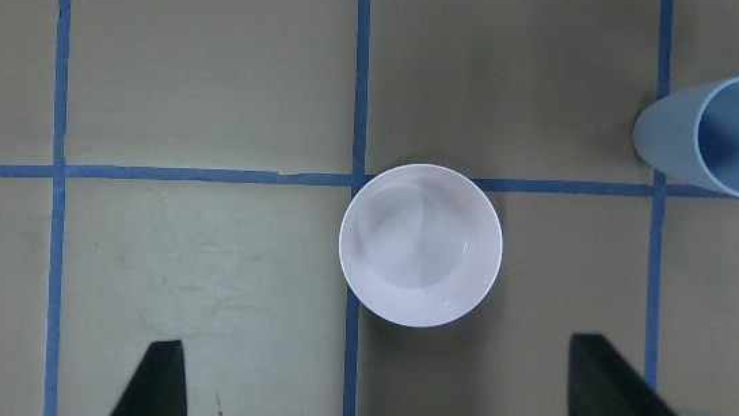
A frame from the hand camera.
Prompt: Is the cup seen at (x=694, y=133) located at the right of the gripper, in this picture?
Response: Yep.

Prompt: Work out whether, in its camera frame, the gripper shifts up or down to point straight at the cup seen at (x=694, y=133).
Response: up

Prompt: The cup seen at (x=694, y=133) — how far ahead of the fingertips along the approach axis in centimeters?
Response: 24.6

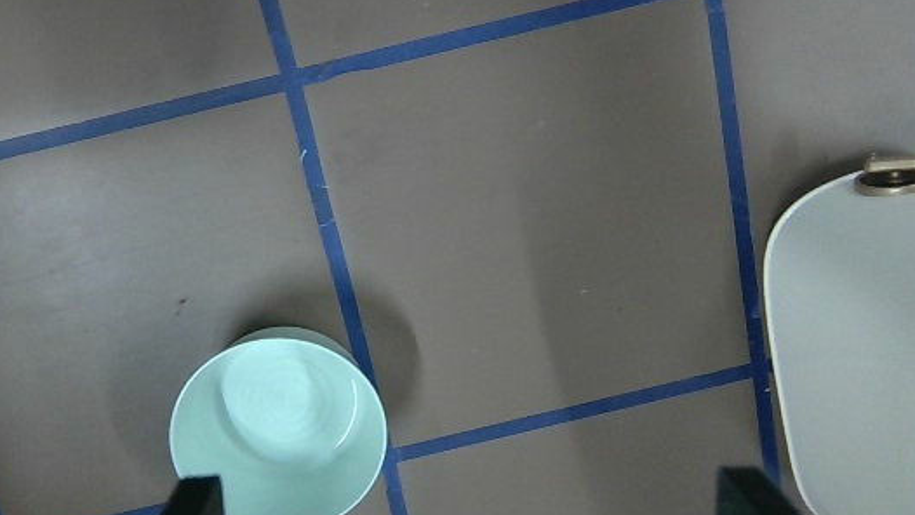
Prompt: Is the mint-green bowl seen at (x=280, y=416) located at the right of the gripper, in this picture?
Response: Nope.

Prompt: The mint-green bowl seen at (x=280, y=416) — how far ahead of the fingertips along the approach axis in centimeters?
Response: 31.6

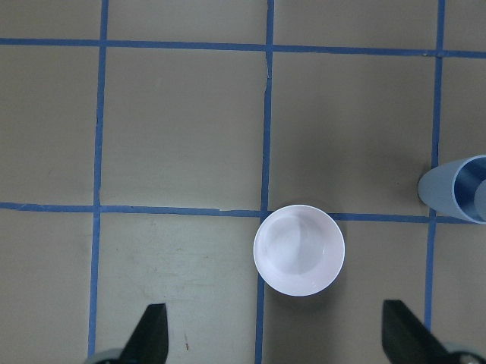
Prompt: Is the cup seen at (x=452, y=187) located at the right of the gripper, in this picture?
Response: Yep.

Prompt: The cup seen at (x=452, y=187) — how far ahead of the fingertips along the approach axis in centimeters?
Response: 24.6

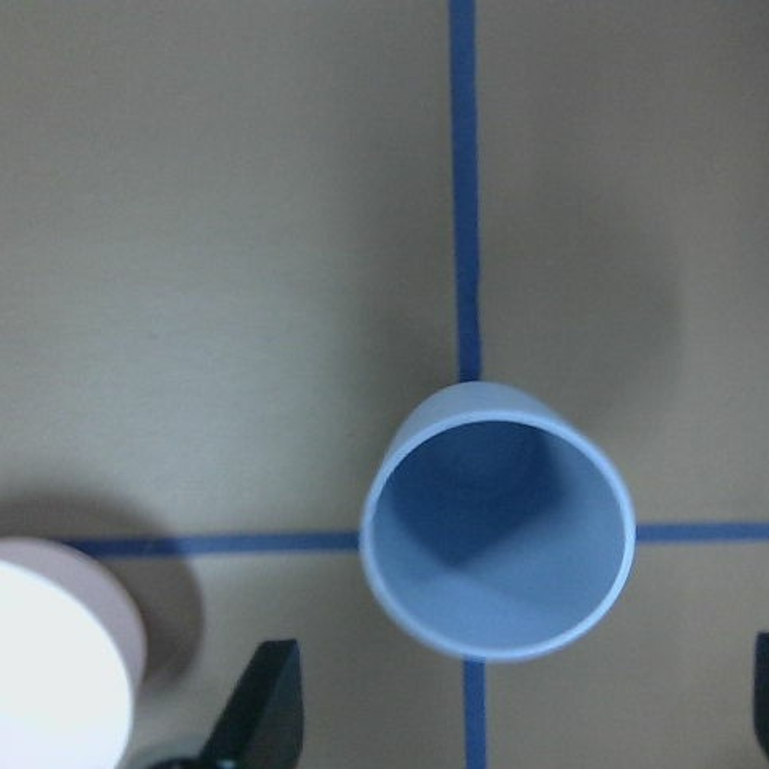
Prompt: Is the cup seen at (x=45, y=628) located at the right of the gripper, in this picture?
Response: Nope.

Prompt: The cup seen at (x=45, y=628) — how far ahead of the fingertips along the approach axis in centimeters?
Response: 15.4

